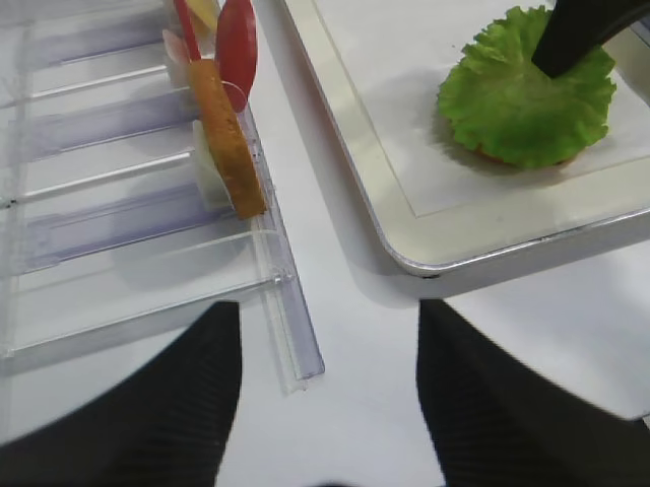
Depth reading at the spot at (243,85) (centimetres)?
30.7 centimeters.

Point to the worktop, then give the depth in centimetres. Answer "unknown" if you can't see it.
(345,335), 27.0 centimeters

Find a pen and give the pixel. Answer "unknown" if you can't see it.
unknown

